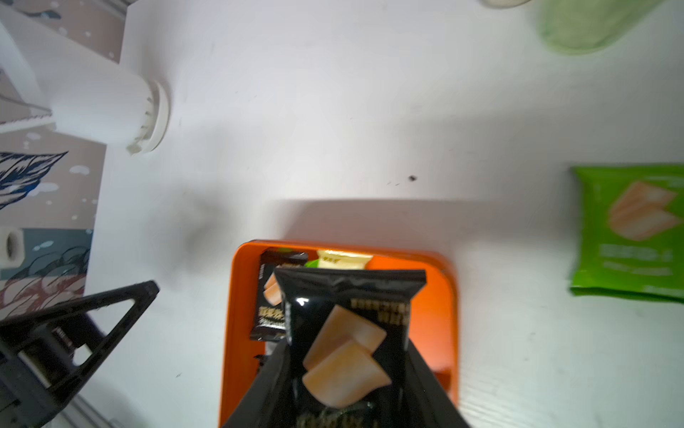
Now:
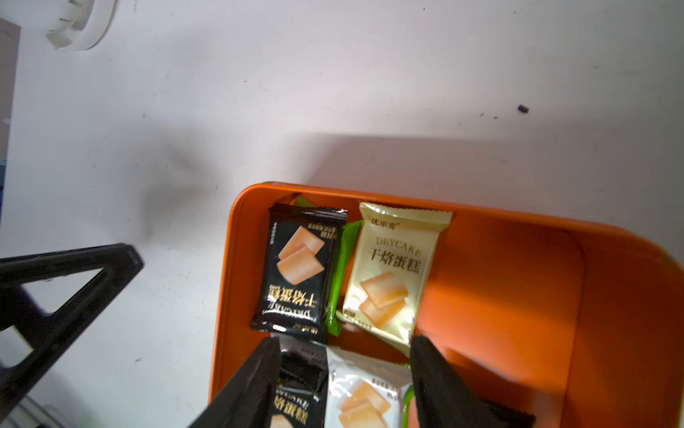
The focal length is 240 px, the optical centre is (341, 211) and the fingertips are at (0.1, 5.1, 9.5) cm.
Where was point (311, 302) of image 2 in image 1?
[285, 316]
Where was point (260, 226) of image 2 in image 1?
[253, 267]
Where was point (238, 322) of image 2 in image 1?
[240, 337]
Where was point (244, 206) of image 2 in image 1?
[241, 256]
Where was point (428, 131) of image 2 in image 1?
[358, 194]
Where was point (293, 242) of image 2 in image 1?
[273, 277]
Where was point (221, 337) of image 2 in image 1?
[228, 350]
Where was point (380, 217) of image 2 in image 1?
[328, 255]
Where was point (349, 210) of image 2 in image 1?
[308, 253]
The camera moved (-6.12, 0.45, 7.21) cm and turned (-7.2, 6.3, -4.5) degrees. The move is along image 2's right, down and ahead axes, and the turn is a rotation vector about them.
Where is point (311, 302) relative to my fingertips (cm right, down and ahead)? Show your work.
Match in image 1: (285, 316)
Lens distortion: small
With the camera's turn undone = (285, 316) rotated by (7.2, -6.3, 4.5) degrees = (253, 279)
Disparity in x = 253 − 311 = -58 px
Pixels from centre = 253 − 341 = -88 px
Depth = (focal length × move right − pixels from centre × move ahead) ÷ disparity = (240 × (-6.12) − (-88) × 7.21) ÷ (-58) = (-1468.8 − (-634.48)) ÷ (-58) = -834.32 ÷ (-58) = 14.4 cm
Right of the camera ≈ -1.8 cm
Down from the camera ≈ 5.1 cm
From the fingertips = (right, down, depth) − fingertips = (-1.8, 5.1, 14.4) − (0.1, 5.1, 9.5) = (-1.9, 0.0, 4.9) cm
Would closing now pinch that exact spot? no
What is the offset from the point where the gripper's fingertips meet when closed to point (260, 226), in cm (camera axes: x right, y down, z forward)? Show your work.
Match in image 1: (253, 267)
Lens distortion: small
With the camera's turn undone = (253, 267) rotated by (7.2, -6.3, 4.5) degrees = (221, 230)
Disparity in x = 221 − 260 = -39 px
Pixels from centre = 221 − 341 = -120 px
Depth = (focal length × move right − pixels from centre × move ahead) ÷ disparity = (240 × (-6.12) − (-120) × 7.21) ÷ (-39) = (-1468.8 − (-865.2)) ÷ (-39) = -603.6 ÷ (-39) = 15.5 cm
Right of the camera = (x − centre x) × depth ÷ focal length = (260 − 341) × 15.5 ÷ 240 = -5.2 cm
Down from the camera = (y − centre y) × depth ÷ focal length = (226 − 211) × 15.5 ÷ 240 = 1.0 cm
From the fingertips = (right, down, depth) − fingertips = (-5.2, 1.0, 15.5) − (0.1, 5.1, 9.5) = (-5.3, -4.1, 6.0) cm
Would closing now pinch that exact spot? no
